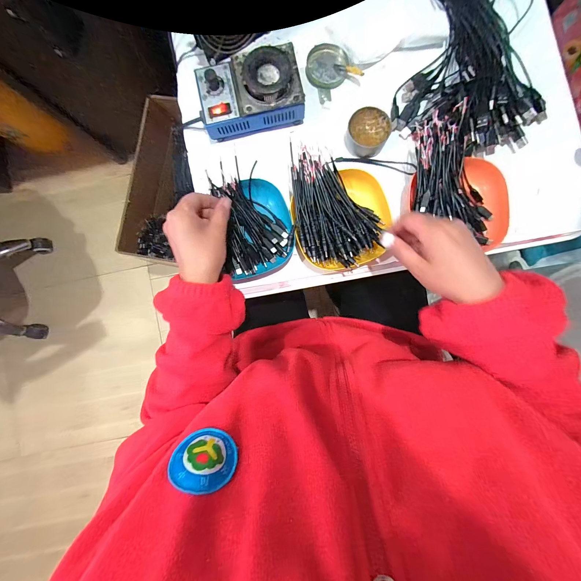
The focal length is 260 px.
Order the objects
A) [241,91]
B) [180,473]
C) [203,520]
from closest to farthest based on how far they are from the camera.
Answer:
[203,520] < [180,473] < [241,91]

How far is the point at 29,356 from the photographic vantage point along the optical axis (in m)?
0.95

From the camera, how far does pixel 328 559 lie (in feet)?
0.47

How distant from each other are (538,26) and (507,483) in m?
0.62

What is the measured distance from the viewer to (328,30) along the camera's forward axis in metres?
0.41

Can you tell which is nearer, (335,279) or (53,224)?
(335,279)

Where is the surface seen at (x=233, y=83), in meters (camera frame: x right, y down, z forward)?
(-0.084, -0.302, 0.375)

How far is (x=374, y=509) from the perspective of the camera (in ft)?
0.56

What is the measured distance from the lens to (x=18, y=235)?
3.023ft

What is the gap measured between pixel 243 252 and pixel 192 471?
10.78 inches

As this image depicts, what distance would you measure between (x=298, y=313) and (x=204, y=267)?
33.4cm

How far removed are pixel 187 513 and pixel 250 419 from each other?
0.08m

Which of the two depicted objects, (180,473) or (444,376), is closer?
(180,473)

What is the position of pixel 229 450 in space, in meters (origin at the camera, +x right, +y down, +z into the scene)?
(-0.050, 0.131, 0.211)

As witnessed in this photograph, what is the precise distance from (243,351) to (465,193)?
0.44 m

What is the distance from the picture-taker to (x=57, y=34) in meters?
0.62

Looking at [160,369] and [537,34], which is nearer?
[160,369]

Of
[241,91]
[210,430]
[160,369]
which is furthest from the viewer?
[241,91]

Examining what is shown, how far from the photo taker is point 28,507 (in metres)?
1.29

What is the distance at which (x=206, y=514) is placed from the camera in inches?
6.71

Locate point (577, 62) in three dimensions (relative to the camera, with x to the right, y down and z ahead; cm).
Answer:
(69.4, -55.3, 62.2)

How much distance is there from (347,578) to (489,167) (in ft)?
1.57

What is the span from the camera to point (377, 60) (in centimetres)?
40.5
